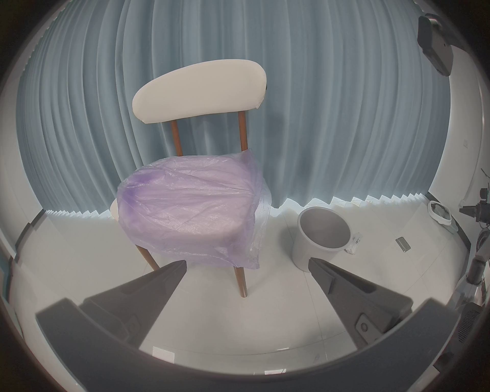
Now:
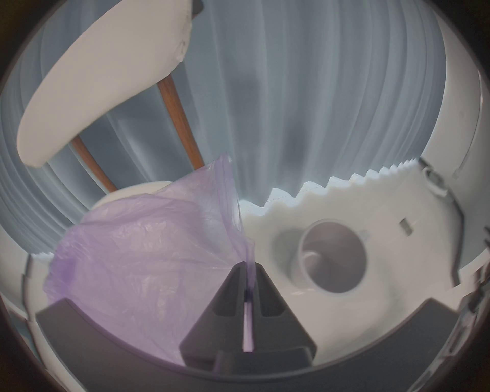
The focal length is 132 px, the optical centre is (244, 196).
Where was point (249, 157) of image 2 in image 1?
[273, 165]
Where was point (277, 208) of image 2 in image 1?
[288, 212]
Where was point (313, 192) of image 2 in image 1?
[319, 206]
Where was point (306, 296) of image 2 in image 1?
[302, 277]
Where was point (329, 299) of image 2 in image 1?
hidden
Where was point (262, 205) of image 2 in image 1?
[277, 207]
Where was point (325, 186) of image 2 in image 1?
[328, 203]
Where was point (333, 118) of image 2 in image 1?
[334, 147]
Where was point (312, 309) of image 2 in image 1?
[307, 288]
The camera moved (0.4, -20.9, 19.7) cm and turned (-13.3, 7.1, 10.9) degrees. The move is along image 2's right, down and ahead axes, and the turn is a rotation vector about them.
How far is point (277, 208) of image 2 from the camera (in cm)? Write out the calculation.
In image 1: (288, 212)
Lens distortion: small
Corrected for the turn = (288, 212) rotated by (13.3, -7.1, -10.9) degrees = (270, 174)
Parallax in y = 174 - 208 = -34 px
Pixels from centre = 174 - 196 = -22 px
Depth = (focal length · move down - pixels from centre · move ahead) / parallax = (132 · (-20.9) - (-22) · 19.7) / (-34) = (-2758.8 - (-433.4)) / (-34) = -2325.4 / (-34) = 68.4 cm
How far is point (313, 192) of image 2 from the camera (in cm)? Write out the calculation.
In image 1: (319, 206)
Lens distortion: too large to triangulate
Depth by eye ≈ 74.2 cm
